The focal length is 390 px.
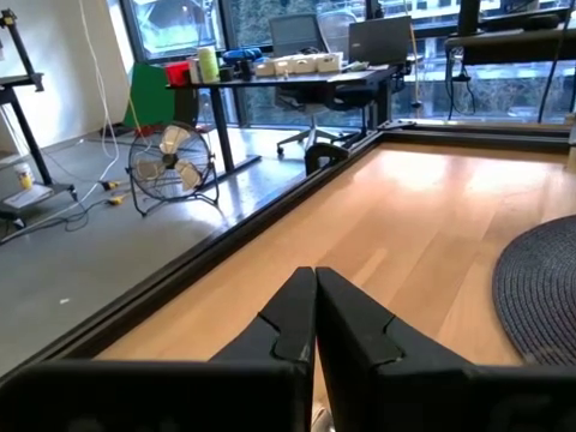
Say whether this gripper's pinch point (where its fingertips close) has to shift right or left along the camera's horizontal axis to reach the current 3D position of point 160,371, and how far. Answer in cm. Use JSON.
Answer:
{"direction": "left", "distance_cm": 1.7}

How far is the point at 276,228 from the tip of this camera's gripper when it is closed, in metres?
0.396

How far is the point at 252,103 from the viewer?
13.278 ft

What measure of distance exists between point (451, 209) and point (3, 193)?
377.8cm

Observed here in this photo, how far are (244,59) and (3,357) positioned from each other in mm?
2069

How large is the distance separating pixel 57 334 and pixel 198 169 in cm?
134.9

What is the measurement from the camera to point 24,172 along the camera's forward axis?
10.311ft

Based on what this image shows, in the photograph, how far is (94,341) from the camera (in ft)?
1.088

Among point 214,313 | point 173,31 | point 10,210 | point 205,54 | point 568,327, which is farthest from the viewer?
point 173,31

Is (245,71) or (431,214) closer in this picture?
(431,214)

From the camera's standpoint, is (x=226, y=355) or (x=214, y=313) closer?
(x=226, y=355)

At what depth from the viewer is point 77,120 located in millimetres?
4516

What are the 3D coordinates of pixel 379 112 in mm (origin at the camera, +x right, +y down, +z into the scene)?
(525, -597, 2264)

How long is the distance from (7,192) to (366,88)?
305.4 cm

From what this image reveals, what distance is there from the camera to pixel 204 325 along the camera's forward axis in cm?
35.1

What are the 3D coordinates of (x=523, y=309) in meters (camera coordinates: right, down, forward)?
(0.193, 0.077, 0.325)

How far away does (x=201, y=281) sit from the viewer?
0.417 meters

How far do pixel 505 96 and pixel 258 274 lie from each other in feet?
11.103

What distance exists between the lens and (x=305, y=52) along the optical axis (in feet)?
10.006

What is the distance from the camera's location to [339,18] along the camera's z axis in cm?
280.9

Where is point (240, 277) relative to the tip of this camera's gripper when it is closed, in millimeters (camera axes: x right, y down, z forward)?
(-57, 46, 303)

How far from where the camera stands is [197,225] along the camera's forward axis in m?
2.383

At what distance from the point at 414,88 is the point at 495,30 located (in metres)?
1.938

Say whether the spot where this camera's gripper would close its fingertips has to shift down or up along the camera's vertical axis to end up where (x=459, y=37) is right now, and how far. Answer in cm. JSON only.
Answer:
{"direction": "up", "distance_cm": 46.5}

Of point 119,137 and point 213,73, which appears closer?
point 213,73

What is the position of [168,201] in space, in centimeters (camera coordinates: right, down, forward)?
(-82.6, -10.3, 264.5)

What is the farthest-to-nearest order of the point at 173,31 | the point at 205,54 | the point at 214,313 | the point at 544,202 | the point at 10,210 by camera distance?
the point at 173,31
the point at 10,210
the point at 205,54
the point at 544,202
the point at 214,313
